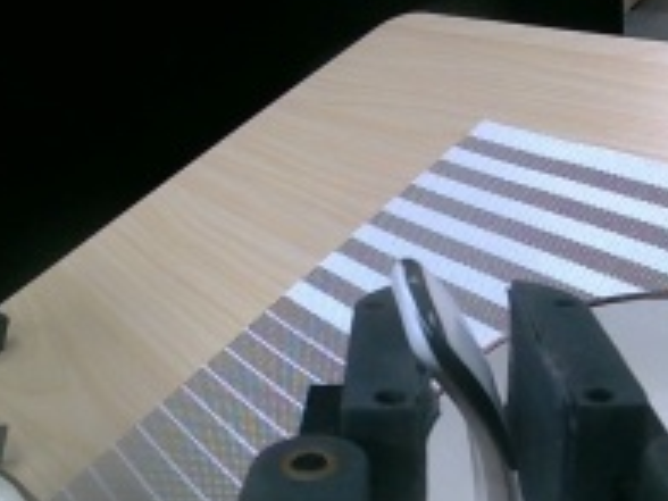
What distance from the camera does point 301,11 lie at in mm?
1400

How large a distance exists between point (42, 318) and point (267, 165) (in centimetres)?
15.5

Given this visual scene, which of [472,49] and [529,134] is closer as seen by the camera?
[529,134]

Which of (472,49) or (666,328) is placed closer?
(666,328)

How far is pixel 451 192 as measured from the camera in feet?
1.207

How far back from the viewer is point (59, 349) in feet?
1.294

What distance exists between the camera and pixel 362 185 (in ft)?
1.319

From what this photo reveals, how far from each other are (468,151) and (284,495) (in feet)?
1.120

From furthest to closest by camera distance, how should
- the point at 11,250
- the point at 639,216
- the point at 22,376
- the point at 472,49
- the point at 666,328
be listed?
the point at 11,250 > the point at 472,49 > the point at 22,376 > the point at 639,216 > the point at 666,328

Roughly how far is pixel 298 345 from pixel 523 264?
10.4 cm

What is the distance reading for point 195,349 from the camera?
0.351 metres

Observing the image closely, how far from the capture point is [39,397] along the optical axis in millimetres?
371

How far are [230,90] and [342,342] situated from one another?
3.650ft

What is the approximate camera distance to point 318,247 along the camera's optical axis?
1.232 feet

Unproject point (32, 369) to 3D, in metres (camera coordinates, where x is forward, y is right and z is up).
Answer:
(0.389, -0.153, -0.062)

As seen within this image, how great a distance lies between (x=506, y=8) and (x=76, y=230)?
95.1cm

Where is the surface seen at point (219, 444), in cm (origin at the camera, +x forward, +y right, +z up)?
(29.9, -4.5, -7.9)

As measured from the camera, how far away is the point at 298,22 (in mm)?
1403

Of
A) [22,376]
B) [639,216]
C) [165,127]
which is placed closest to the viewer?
[639,216]

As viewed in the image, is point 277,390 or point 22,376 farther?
point 22,376

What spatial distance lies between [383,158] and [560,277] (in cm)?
15.0

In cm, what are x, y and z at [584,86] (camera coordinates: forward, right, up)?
(39.6, 13.6, 8.9)

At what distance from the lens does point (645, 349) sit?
7.04 inches
